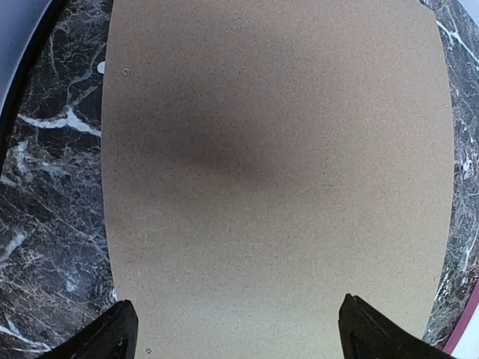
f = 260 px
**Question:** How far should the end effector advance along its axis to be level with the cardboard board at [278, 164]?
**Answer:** 8.1 centimeters

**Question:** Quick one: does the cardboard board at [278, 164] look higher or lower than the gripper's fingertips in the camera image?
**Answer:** higher

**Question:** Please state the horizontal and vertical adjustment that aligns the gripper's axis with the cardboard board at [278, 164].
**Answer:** right by 2.5 centimeters and up by 3.4 centimeters

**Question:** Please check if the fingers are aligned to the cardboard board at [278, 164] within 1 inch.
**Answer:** no

